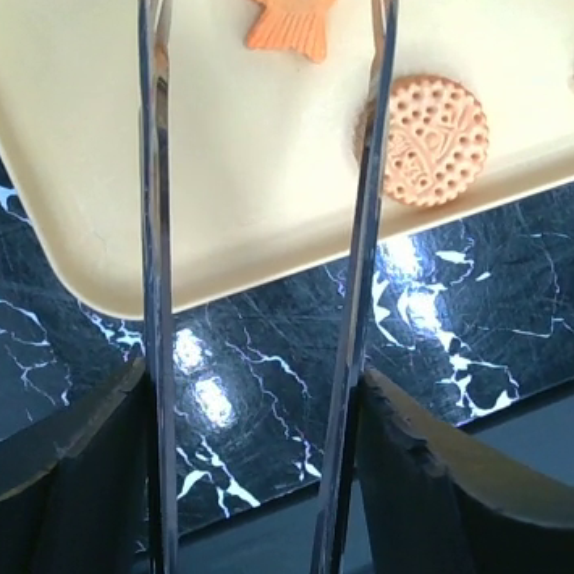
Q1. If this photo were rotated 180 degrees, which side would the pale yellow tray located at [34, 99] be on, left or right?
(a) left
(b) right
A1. b

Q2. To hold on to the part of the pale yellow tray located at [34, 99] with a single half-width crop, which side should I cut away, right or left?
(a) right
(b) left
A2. a

